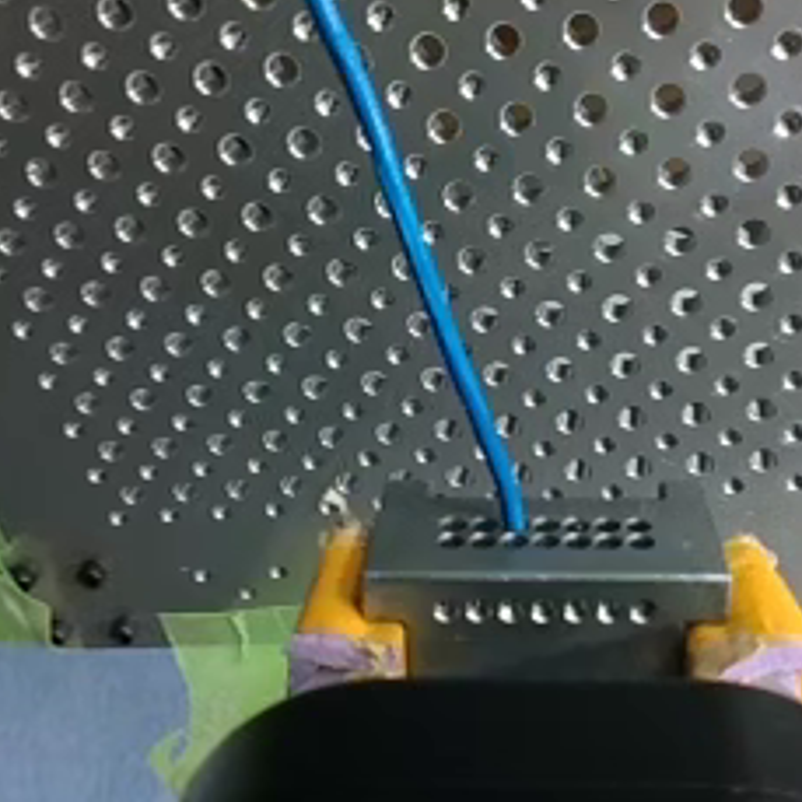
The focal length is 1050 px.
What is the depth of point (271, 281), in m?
0.319
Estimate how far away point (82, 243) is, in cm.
31.7
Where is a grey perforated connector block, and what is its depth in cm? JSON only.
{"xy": [572, 600], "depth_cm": 11.6}
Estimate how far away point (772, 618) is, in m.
0.115
